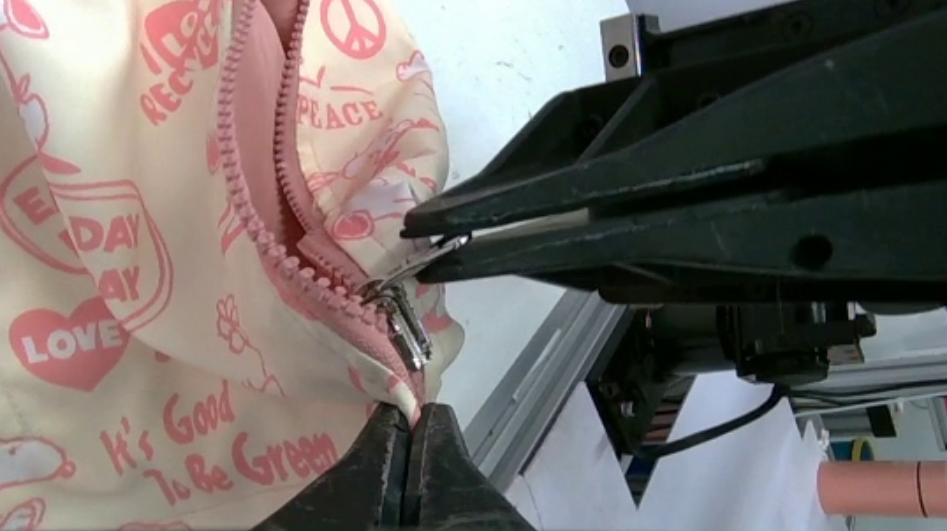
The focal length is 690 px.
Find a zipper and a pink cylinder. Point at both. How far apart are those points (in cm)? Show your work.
Zipper: pixel (384, 312), depth: about 14.2 cm
Pink cylinder: pixel (863, 487), depth: about 79.7 cm
Difference across the image: about 53.1 cm
Depth difference = 79.7 - 14.2 = 65.5 cm
Total distance = sqrt(difference across the image^2 + depth difference^2) = sqrt(53.1^2 + 65.5^2) = 84.3 cm
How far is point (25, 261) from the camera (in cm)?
20.5
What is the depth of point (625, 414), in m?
0.48
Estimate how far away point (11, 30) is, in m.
0.19
